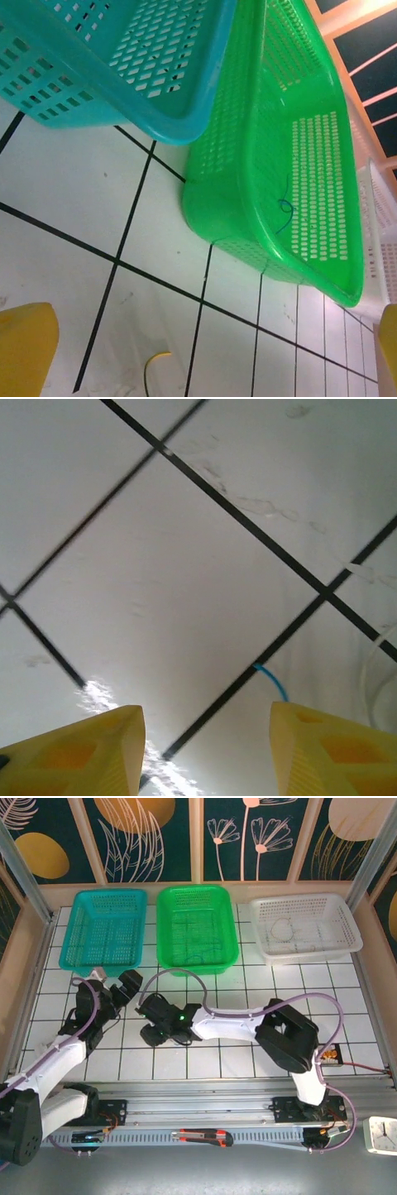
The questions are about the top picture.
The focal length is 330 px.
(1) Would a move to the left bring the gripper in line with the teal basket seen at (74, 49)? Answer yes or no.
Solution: yes
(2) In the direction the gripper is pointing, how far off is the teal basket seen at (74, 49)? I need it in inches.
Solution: 2.3
